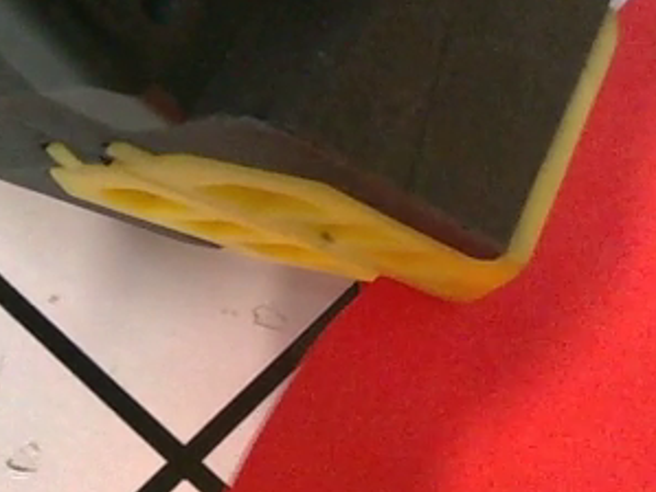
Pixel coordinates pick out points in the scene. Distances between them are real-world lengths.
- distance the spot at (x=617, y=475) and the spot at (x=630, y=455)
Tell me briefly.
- Around 0.005m.
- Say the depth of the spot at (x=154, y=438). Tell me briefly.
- It's about 0.139m away.
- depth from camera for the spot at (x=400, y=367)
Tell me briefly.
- It's about 0.154m away.
